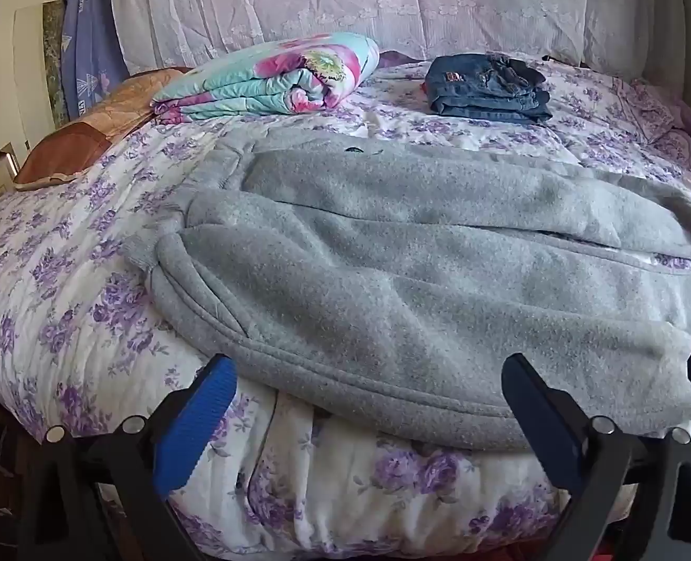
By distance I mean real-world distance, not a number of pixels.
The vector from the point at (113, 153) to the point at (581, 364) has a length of 72.3 cm.
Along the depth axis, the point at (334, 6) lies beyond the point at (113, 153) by 18.9 cm.
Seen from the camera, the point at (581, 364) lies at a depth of 14.7 cm.
